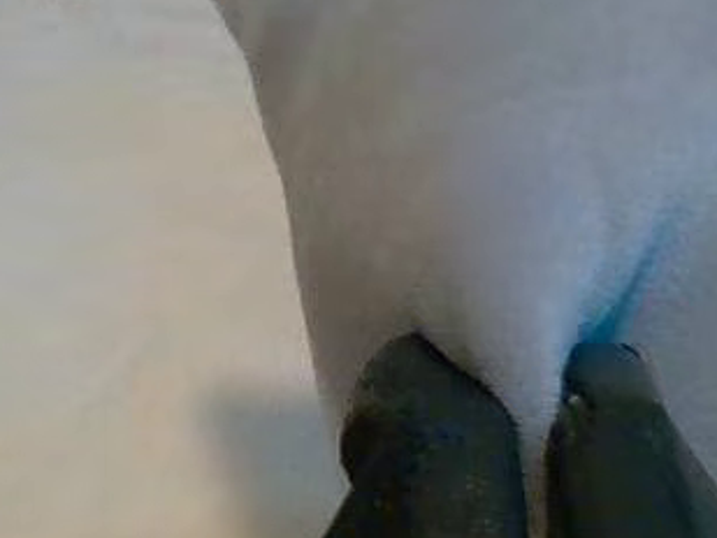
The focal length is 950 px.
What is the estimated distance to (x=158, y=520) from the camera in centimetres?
40.0

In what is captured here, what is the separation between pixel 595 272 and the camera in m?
0.088

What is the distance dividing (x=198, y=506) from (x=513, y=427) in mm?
352

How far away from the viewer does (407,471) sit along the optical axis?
6.9cm

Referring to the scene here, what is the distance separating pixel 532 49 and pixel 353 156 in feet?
0.089

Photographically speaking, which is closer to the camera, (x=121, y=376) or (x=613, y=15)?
(x=613, y=15)

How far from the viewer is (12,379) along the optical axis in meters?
0.487

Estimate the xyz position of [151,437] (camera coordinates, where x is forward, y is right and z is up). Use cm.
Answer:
(44.3, -9.5, -7.8)

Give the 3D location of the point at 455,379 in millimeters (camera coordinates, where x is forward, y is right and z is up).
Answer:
(80, 8, -9)

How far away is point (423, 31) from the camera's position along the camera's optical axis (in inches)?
5.26

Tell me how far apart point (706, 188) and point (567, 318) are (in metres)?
0.034

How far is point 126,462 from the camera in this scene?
0.431 m

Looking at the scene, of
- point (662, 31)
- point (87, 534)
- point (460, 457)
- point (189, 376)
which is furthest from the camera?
point (189, 376)

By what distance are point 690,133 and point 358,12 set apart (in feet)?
0.251

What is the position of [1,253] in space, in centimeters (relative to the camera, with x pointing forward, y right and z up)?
(59.3, -21.5, 0.8)

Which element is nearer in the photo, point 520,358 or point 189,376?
point 520,358

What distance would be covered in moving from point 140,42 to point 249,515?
588mm

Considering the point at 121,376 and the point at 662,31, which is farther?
the point at 121,376

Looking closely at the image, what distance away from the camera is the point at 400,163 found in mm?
110

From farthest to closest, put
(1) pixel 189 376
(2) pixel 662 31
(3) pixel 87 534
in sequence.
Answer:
(1) pixel 189 376
(3) pixel 87 534
(2) pixel 662 31

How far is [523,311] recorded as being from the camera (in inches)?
3.20

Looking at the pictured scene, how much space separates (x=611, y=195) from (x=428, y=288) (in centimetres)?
2.2

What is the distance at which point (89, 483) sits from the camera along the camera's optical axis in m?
0.421
